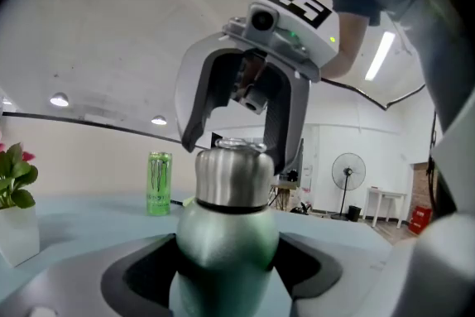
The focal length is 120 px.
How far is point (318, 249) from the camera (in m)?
0.07
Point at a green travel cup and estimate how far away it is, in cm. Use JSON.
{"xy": [226, 250], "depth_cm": 7.2}
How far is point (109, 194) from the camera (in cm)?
34.1
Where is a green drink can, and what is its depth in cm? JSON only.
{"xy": [157, 181], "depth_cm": 25.0}
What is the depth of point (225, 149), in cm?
7.7
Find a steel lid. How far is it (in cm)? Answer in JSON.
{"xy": [232, 178], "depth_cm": 7.6}
